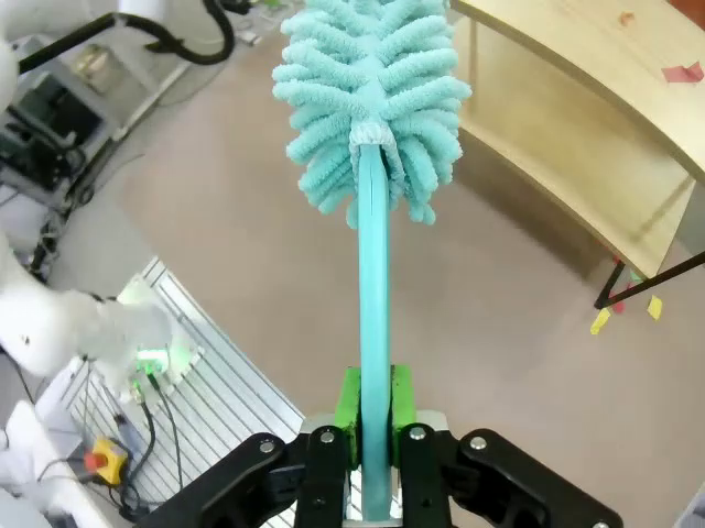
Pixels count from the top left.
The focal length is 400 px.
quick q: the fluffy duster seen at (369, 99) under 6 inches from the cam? yes
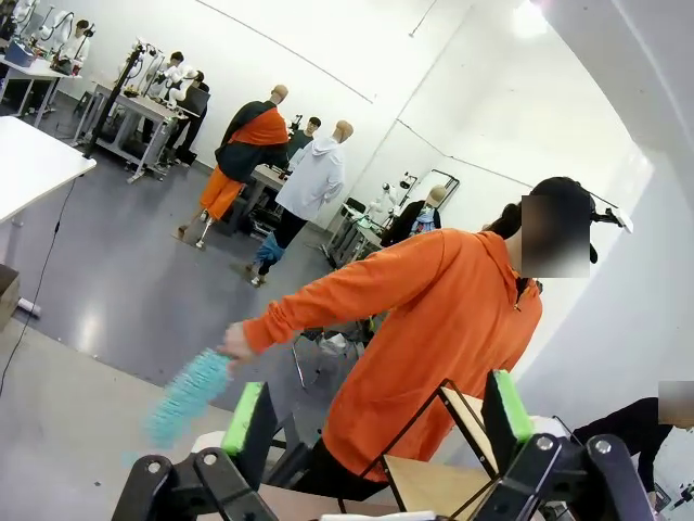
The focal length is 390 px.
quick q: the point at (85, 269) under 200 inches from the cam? yes
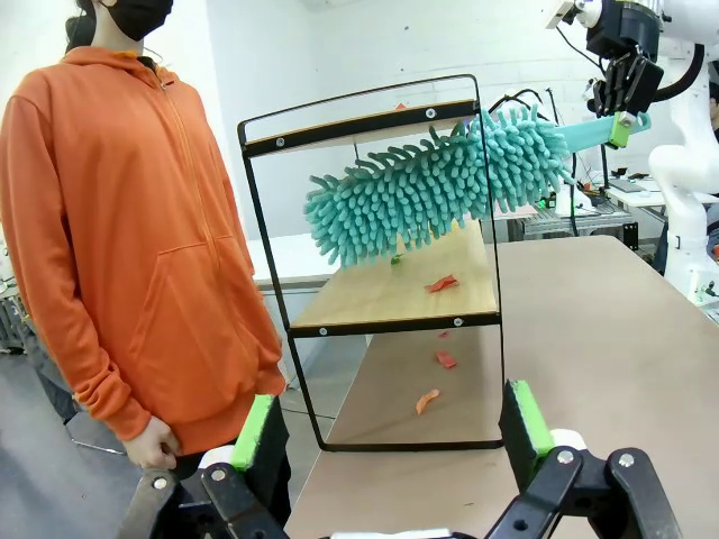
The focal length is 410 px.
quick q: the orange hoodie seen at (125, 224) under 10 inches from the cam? no
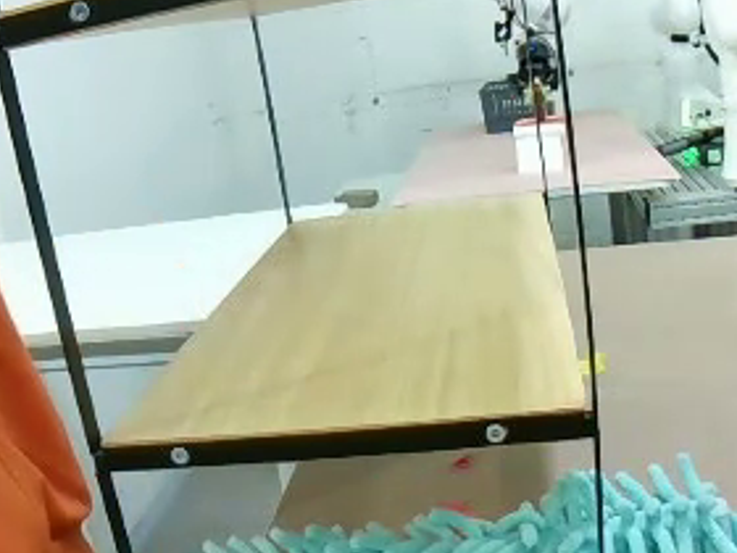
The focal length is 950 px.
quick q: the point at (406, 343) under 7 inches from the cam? no
